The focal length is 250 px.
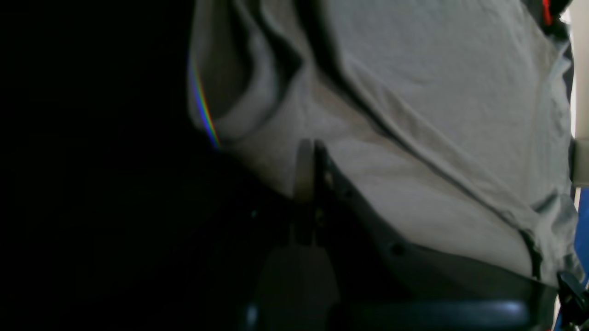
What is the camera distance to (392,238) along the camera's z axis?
65 mm

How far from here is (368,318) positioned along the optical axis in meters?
0.045

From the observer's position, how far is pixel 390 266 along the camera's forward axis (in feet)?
0.188
